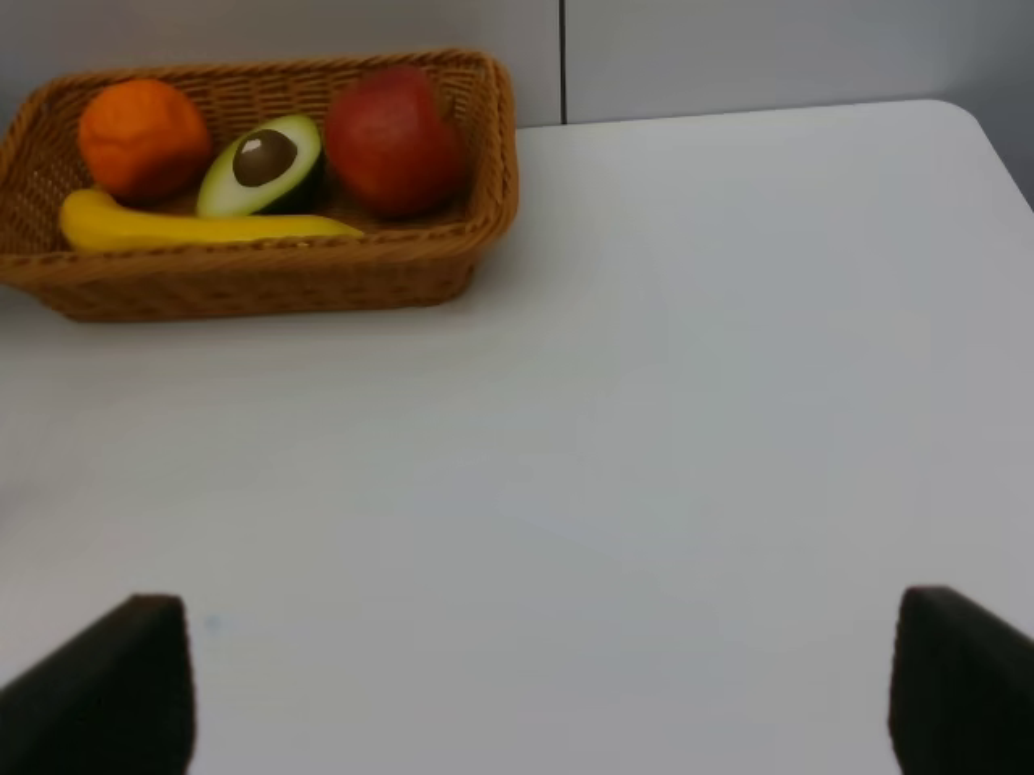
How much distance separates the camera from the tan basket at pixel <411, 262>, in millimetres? 486 millimetres
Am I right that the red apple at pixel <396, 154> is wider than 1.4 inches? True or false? True
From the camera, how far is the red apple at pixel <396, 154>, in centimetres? 53.4 centimetres
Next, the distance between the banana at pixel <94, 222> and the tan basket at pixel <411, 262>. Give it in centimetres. 19.2 centimetres
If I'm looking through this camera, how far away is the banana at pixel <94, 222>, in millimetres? 544 millimetres
